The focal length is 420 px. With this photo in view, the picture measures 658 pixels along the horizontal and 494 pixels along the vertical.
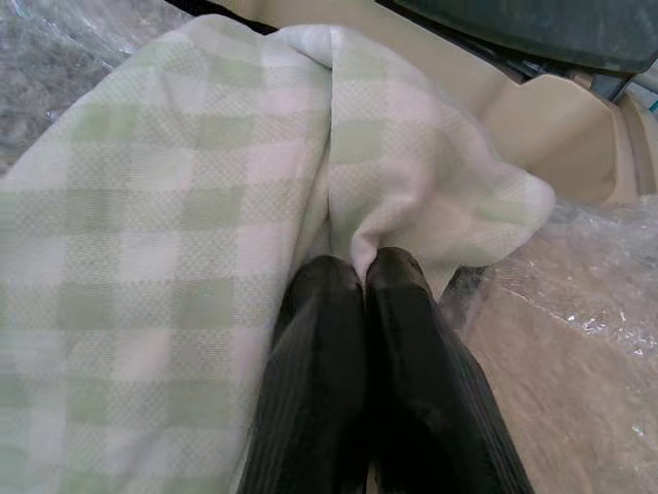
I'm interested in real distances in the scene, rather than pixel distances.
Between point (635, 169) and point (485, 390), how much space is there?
0.211 m

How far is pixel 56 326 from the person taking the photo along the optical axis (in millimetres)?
82

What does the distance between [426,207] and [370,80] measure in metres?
0.032

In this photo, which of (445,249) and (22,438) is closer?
(22,438)

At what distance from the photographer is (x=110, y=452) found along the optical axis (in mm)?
78

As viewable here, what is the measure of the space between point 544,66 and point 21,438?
40.4 centimetres

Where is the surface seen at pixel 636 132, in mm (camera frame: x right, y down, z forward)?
(207, -74, 282)

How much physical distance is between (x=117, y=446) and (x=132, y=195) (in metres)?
0.050

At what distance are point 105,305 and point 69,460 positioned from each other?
0.031 meters

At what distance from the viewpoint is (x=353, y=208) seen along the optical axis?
0.092m

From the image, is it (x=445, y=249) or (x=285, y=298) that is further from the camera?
(x=445, y=249)

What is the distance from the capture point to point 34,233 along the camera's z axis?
8.4cm

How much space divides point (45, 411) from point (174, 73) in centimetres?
7.9

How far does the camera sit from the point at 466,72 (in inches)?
14.47

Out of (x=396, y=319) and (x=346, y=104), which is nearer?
(x=396, y=319)

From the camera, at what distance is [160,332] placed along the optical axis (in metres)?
0.080

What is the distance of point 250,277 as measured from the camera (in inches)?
3.27

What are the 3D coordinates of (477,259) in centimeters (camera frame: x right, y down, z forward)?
(3.8, 0.5, 11.0)

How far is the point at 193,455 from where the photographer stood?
77mm

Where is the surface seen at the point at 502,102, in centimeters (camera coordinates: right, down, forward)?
(15.0, -12.3, 36.4)

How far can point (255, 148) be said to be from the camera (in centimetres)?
9.5
